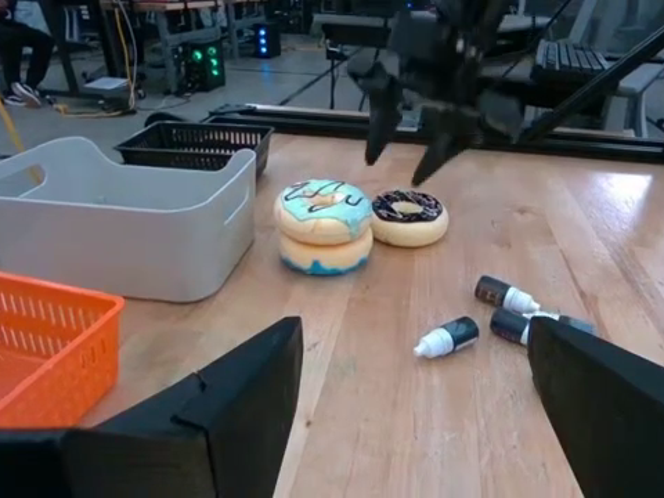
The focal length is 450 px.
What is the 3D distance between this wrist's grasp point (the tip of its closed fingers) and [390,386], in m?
0.183

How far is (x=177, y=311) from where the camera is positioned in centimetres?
34.8

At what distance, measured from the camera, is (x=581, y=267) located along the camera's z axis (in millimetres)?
393

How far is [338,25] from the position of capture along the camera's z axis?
119.9cm

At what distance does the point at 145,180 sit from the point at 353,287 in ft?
0.797

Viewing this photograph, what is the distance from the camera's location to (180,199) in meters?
0.462

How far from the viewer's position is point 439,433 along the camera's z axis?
0.246m

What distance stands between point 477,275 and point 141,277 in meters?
0.276

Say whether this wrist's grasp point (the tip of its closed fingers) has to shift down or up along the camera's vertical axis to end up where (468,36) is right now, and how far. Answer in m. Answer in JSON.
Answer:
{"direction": "up", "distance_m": 0.202}

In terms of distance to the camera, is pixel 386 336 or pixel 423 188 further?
pixel 423 188

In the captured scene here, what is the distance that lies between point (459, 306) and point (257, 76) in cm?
518.8

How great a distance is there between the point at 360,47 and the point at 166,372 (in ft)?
3.650

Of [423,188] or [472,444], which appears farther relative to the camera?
[423,188]

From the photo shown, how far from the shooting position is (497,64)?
3.357ft

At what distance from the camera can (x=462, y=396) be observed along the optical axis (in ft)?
0.878

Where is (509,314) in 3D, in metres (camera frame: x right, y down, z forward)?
(0.129, 0.048, 0.312)

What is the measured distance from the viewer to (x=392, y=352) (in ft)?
0.997

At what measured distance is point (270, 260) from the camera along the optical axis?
41.0cm

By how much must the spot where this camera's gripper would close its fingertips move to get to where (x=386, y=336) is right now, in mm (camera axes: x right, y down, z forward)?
(19, 43, 210)

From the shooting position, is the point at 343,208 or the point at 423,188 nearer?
the point at 343,208

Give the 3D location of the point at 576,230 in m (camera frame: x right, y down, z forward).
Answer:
(0.262, -0.020, 0.456)

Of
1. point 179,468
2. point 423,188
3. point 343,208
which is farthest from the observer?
point 423,188

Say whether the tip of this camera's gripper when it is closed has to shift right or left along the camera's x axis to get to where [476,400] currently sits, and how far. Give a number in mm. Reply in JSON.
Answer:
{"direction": "right", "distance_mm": 68}

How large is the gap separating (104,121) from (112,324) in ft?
13.941

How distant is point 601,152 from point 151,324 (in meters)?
0.668

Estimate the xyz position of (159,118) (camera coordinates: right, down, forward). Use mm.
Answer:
(-249, -191, 679)

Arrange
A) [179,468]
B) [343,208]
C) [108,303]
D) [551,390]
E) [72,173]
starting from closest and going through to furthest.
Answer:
[179,468]
[551,390]
[108,303]
[343,208]
[72,173]
